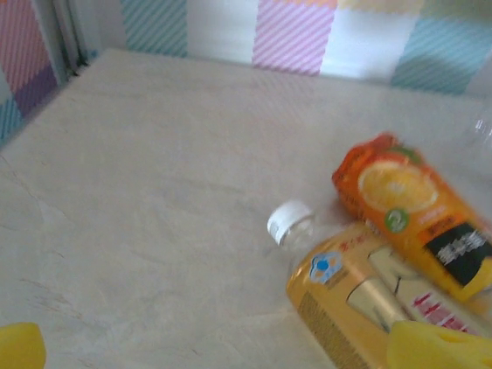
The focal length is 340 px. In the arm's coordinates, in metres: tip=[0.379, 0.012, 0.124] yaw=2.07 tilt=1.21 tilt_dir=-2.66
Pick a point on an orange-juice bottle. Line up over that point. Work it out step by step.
Orange-juice bottle: pixel (386, 184)
Spot straight below the gripper: below the picture
Offset right in the picture ≈ 0.118 m
Offset up in the picture ≈ 0.131 m
Picture right, in the arm's axes = (cos(yaw), sin(yaw)) = (cos(2.07), sin(2.07)) = (-0.479, 0.878)
Picture up, in the arm's axes = (-sin(yaw), cos(yaw)) = (-0.878, -0.479)
Move = offset right · picture right + offset up · picture up = 0.118 · (-0.479, 0.878) + 0.131 · (-0.878, -0.479) = (-0.172, 0.041) m
Goal = tip + move = (0.379, 0.012) + (-0.172, 0.041) = (0.207, 0.053) m
Length of the move = √((-0.172)² + 0.041²) = 0.177 m
Lined up before the move (within 0.02 m)? 0.177 ≥ 0.02, so no
